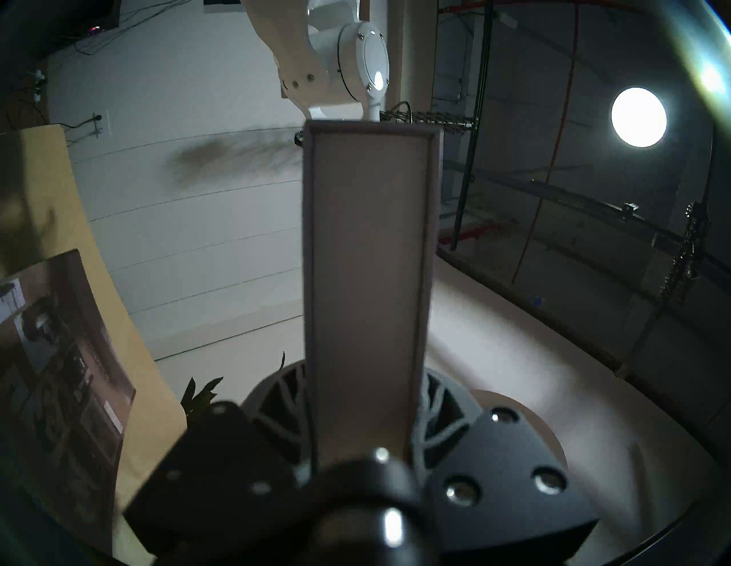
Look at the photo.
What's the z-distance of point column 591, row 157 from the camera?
1.78 m
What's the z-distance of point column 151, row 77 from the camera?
1.39 m
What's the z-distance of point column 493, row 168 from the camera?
2.66 m
